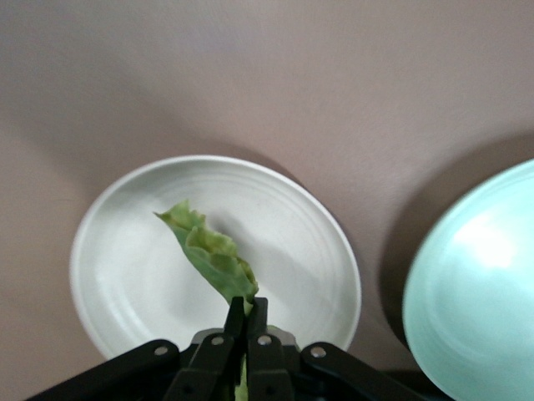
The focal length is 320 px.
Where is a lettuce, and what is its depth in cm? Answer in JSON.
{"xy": [209, 255], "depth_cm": 14.6}
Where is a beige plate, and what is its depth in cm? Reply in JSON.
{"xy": [118, 276], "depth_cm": 24.0}
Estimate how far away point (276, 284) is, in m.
0.239
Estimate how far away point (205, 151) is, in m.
0.220
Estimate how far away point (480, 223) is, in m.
0.208
